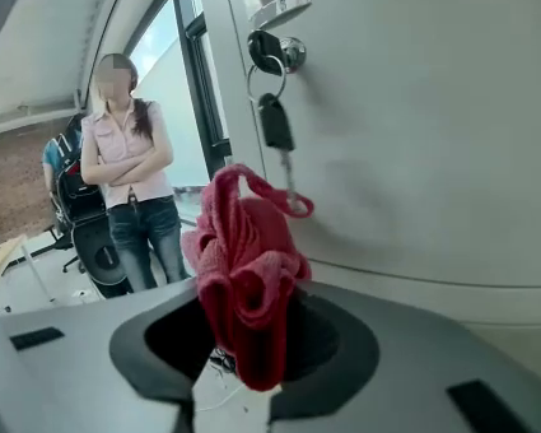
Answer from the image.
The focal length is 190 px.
I want to know how far the red cloth located at (245, 256) is from the surface at (374, 66). Give it in inches. Round it. Number only.
Answer: 4
I want to know how far the surface at (299, 108) is from the surface at (381, 255). Give it in inches. Round it. Number only.
Answer: 4
I want to know how far the surface at (301, 101) is from the surface at (117, 47). Give it in inches. Round it. Number only.
Answer: 111
I want to know how far the surface at (320, 261) is from the surface at (234, 321). Give it in inches. Round it. Number only.
Answer: 3
What depth would a depth sensor at the camera report for the surface at (234, 321), in inches? Round it. Number only.
Answer: 3
For the surface at (374, 66) and the surface at (301, 101), which is farther from the camera?
Answer: surface at (301, 101)
Depth reading at the red cloth located at (245, 256), in inches? Round it. Number only.
Answer: 4
